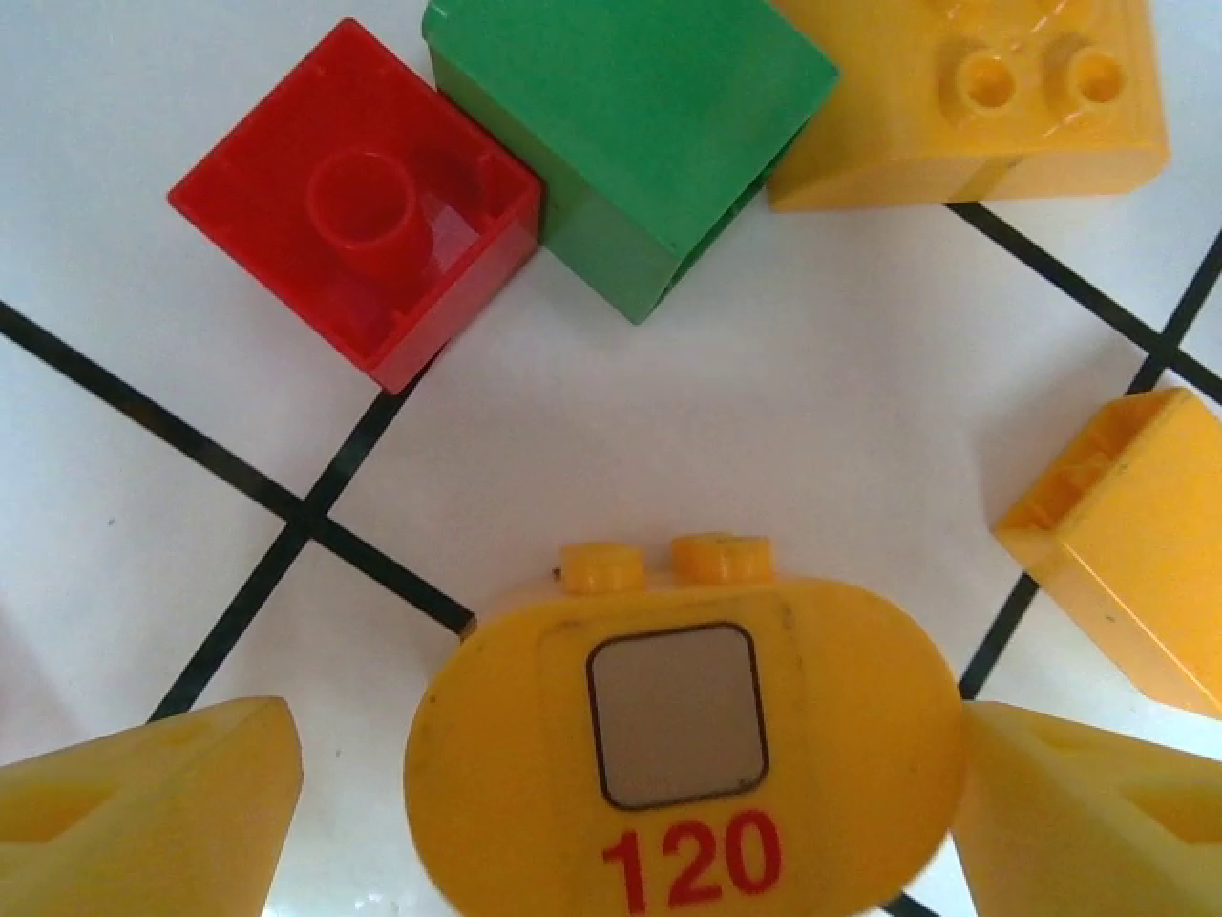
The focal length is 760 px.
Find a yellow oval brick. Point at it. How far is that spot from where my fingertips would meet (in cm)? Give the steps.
Where the fingertips would meet: pixel (618, 738), depth: about 9.4 cm
Yellow oval brick: pixel (678, 767), depth: about 7.8 cm
Forward = object depth - fingertip depth = 7.8 - 9.4 = -1.6 cm
Right of the fingertips: about 0.6 cm
Down from the fingertips: about -0.3 cm
Total distance = sqrt(forward^2 + right^2 + down^2) = sqrt((-1.6)^2 + 0.6^2 + (-0.3)^2) = 1.7 cm
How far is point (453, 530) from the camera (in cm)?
11.2
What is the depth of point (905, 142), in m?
0.104
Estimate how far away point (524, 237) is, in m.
0.104
